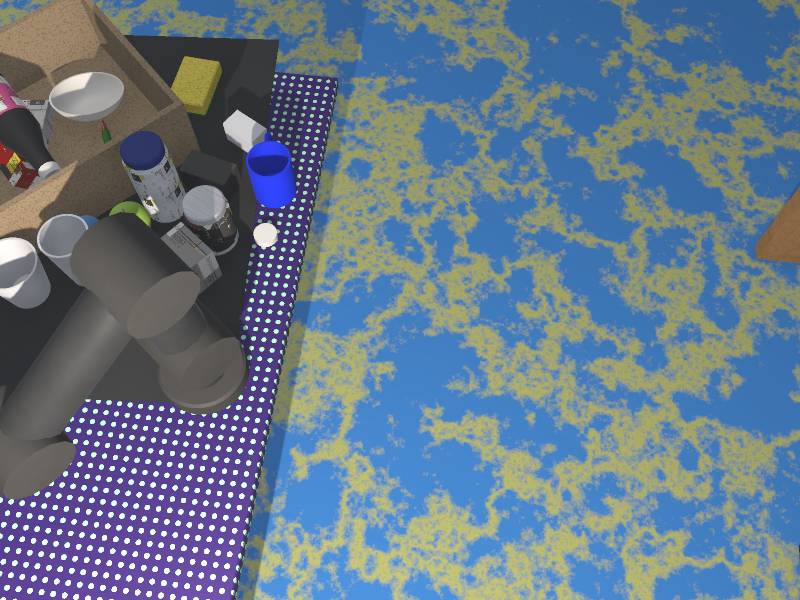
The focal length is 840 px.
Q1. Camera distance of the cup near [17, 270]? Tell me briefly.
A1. 1.22 meters from the camera.

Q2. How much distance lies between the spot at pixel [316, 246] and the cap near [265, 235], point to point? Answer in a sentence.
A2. That's roughly 0.78 meters.

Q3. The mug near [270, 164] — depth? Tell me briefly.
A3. Around 1.29 meters.

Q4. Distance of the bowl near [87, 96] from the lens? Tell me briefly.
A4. Close to 1.37 meters.

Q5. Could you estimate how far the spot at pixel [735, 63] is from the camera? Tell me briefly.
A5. Close to 2.28 meters.

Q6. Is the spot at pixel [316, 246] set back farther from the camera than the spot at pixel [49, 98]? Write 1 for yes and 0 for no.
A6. 1

